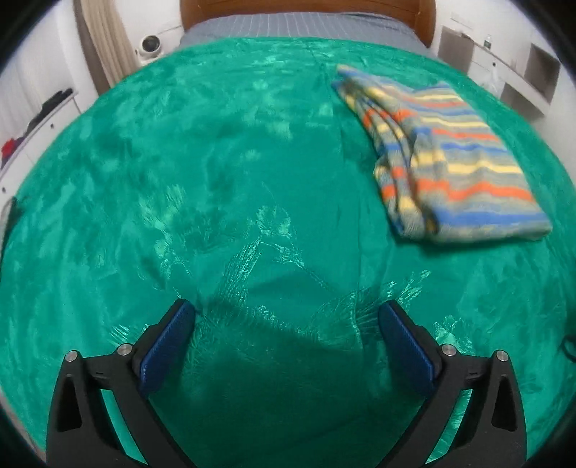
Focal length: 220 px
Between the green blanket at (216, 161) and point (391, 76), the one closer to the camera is the green blanket at (216, 161).
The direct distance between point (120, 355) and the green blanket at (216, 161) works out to 13.8 cm.
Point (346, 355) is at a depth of 9.3 cm.
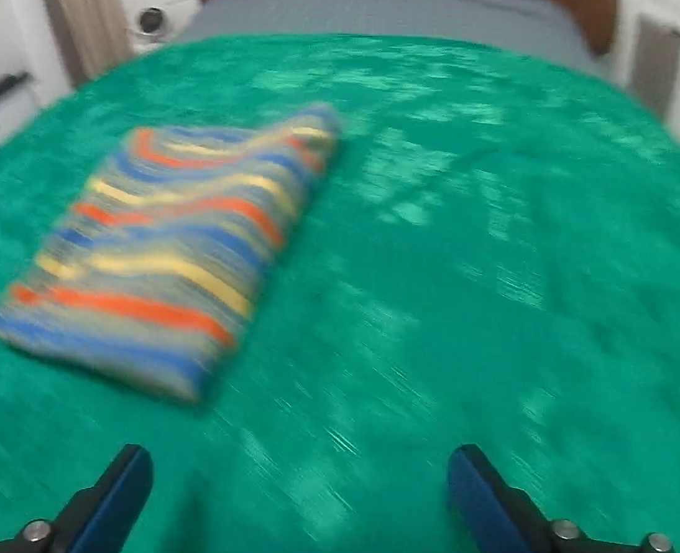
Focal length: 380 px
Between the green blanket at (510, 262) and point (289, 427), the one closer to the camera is point (289, 427).
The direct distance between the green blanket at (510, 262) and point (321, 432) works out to 16.1 cm.
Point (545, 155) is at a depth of 35.6 cm.
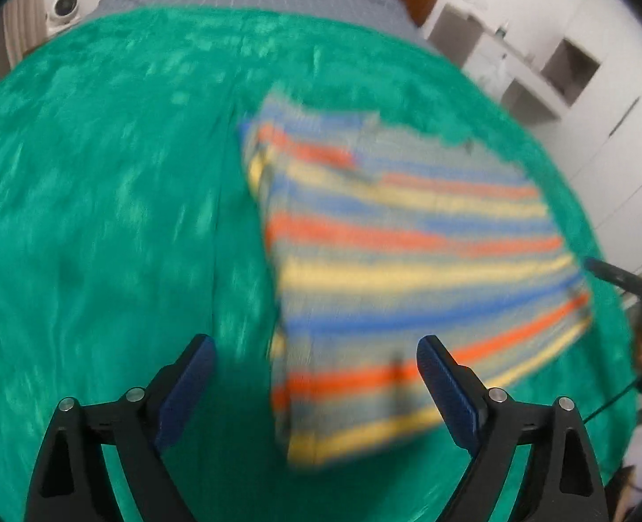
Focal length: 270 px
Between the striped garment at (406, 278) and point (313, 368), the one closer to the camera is point (313, 368).
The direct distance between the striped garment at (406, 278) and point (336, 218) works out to 5.8 cm.
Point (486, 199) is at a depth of 24.5 cm.
